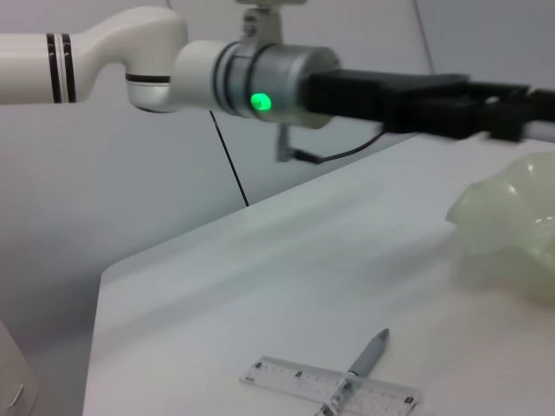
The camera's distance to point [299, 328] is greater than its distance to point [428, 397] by 12.5 centimeters.
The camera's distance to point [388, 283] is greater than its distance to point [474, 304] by 7.1 centimeters.
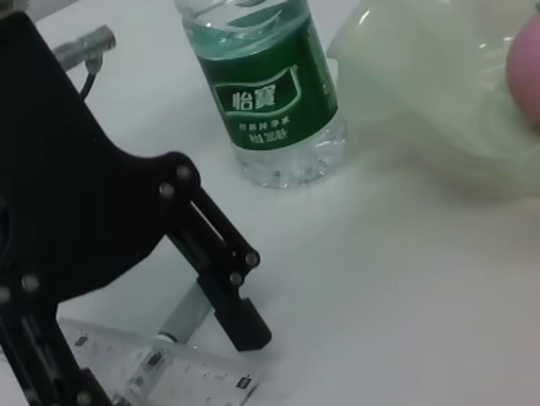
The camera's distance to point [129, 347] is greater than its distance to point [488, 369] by 5.9 centimeters.
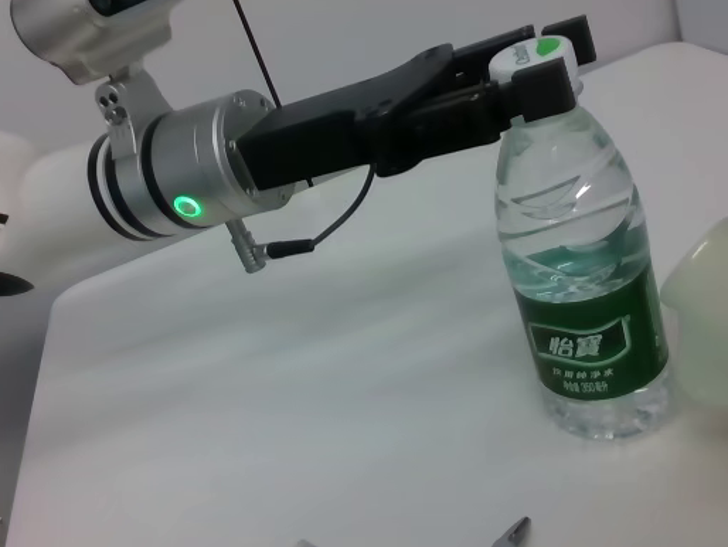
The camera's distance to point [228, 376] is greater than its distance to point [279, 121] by 16.0 centimeters.
